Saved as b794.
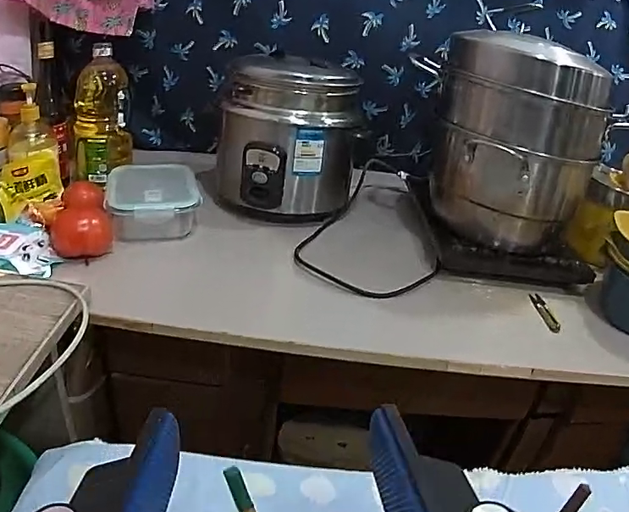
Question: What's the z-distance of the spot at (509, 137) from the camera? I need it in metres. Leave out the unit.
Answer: 0.707

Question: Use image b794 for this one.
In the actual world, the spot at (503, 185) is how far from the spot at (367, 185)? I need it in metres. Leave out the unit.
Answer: 0.411

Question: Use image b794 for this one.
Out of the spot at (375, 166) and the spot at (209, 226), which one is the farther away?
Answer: spot at (375, 166)

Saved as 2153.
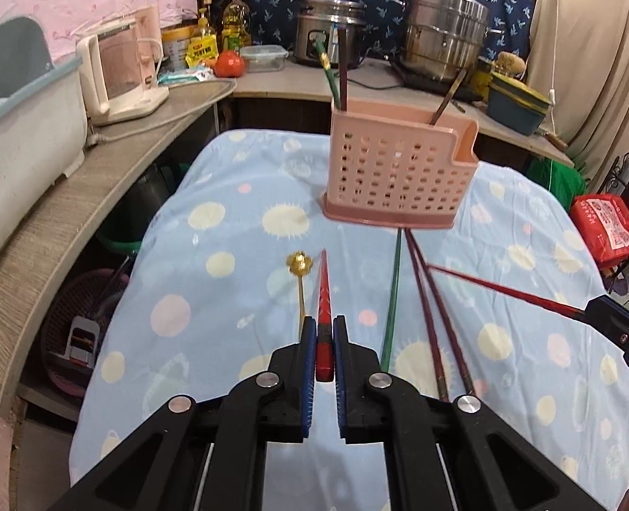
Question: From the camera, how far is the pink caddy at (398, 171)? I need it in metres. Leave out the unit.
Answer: 0.308

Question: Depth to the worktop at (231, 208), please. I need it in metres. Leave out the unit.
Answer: 0.373

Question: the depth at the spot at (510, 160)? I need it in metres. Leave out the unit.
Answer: 0.782

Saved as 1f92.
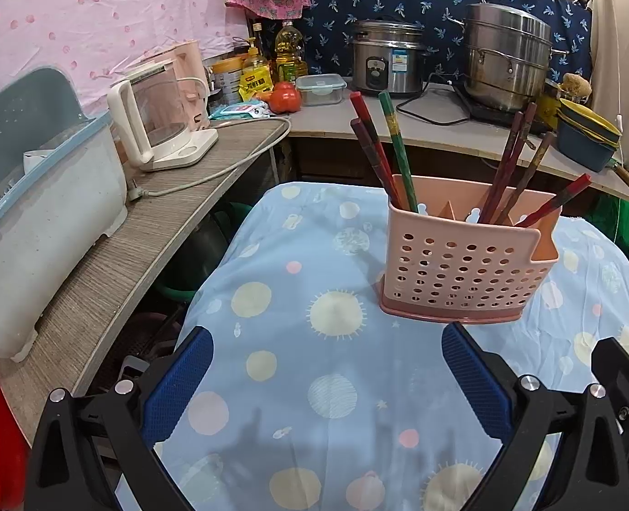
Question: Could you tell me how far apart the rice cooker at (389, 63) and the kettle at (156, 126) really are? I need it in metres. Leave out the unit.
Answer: 0.674

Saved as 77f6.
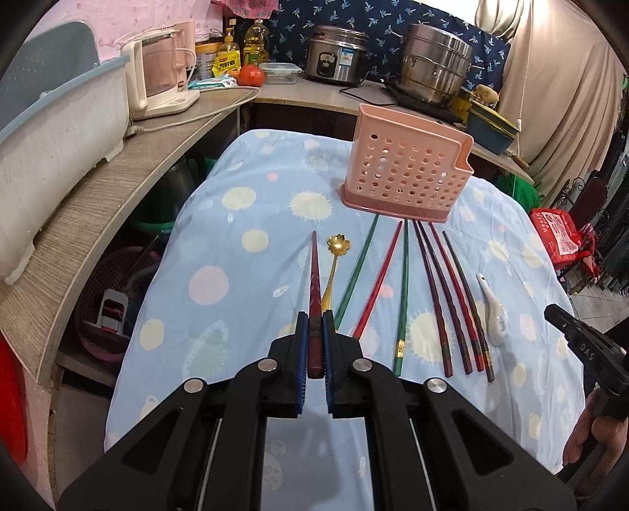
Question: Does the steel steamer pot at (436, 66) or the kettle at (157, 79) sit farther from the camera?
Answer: steel steamer pot

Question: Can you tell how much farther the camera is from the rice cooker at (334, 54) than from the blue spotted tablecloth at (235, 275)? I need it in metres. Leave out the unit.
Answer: 0.420

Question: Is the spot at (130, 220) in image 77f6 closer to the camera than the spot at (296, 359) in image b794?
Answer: yes

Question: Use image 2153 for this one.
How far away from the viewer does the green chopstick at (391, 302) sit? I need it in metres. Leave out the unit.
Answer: 0.292

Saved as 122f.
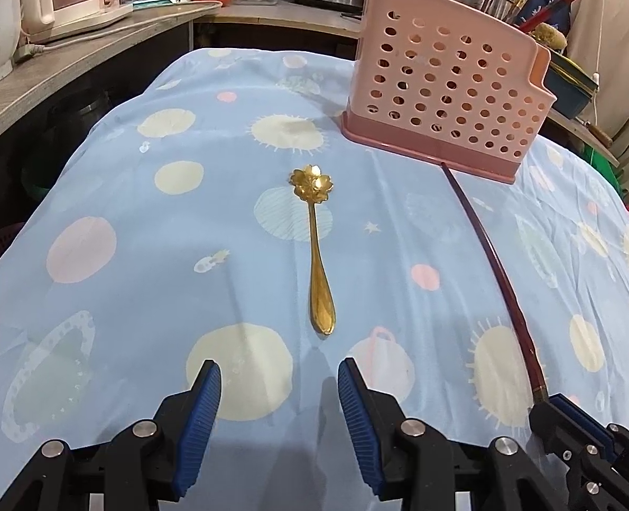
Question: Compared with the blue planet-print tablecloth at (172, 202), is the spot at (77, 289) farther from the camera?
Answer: no

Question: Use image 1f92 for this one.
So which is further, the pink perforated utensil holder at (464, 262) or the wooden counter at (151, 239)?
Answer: wooden counter

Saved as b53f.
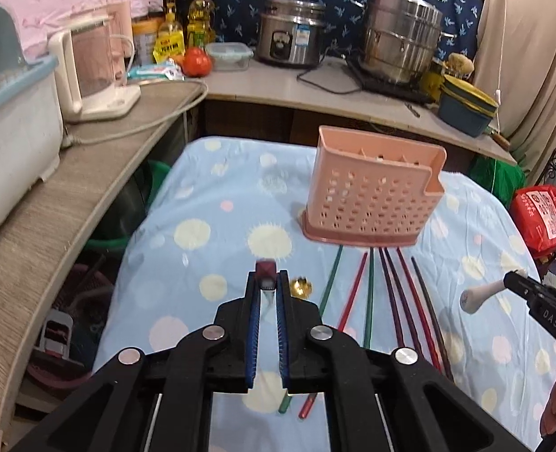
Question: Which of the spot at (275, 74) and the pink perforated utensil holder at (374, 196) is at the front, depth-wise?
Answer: pink perforated utensil holder at (374, 196)

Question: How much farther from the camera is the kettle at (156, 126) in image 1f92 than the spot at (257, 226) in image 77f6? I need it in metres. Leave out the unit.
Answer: 0.235

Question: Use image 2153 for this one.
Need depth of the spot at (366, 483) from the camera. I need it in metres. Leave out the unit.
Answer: 0.173

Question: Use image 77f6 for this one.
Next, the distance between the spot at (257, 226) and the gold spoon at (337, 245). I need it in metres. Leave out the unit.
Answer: 0.107

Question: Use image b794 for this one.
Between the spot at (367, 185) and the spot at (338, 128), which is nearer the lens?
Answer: spot at (338, 128)

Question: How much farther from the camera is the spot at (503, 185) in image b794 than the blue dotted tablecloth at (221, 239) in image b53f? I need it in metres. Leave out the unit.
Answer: 0.365

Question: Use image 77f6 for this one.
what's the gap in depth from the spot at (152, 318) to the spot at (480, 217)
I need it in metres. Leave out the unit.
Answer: 0.189

